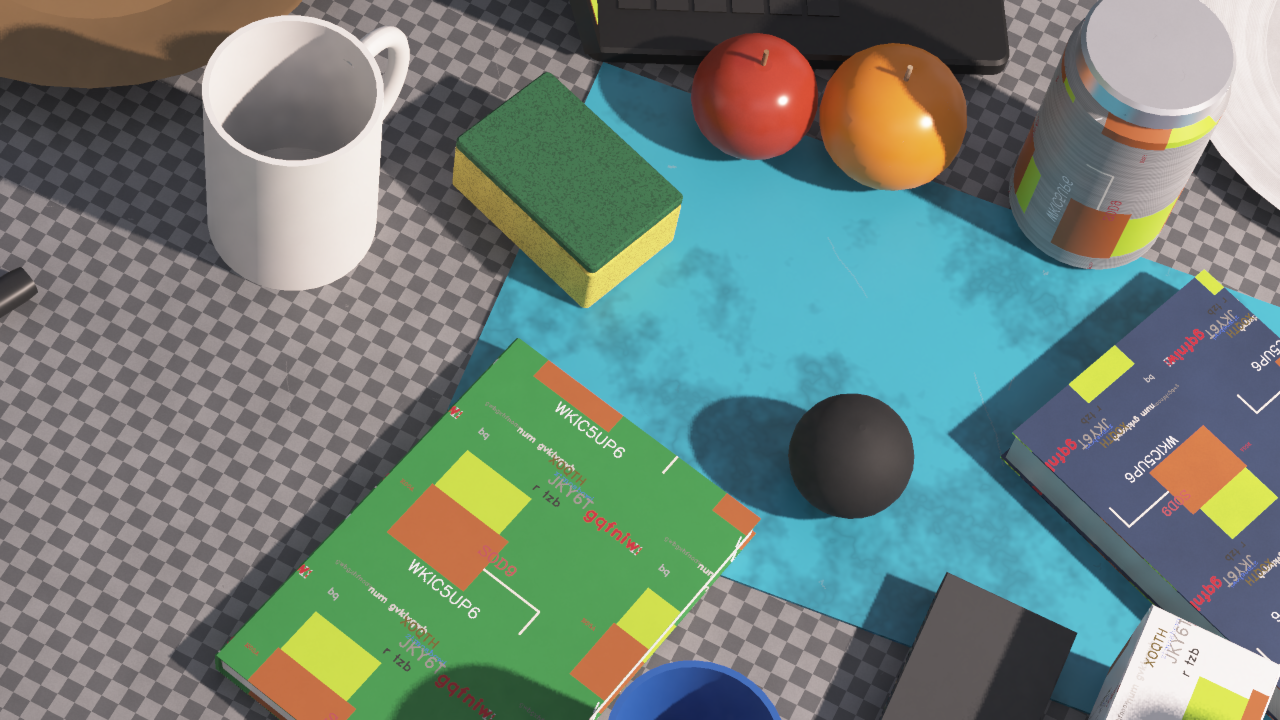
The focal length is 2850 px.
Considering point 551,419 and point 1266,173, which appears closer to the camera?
point 551,419

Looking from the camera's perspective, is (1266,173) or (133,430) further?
(1266,173)

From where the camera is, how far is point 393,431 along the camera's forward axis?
4.269ft

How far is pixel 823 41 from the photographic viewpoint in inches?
55.76

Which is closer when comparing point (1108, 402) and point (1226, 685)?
point (1226, 685)

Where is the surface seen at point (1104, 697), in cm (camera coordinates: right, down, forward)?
(20.2, 14.7, 124.0)

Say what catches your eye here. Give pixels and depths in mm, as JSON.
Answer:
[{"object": "jar", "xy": [1121, 129], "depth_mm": 1276}, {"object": "sponge", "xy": [566, 189], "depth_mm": 1324}]

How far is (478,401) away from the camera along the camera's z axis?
1.293 metres

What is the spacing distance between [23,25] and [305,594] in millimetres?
332

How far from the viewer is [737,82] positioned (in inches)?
53.02

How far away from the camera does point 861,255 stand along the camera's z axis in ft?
4.500

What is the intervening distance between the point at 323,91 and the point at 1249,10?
48.4 centimetres

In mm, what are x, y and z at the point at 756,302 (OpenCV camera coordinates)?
(55, -27, 1353)

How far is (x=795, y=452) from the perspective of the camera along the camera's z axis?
4.186 ft

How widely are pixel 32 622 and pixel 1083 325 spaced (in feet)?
1.675

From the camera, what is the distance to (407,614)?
124.0 cm

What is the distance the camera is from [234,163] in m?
1.247
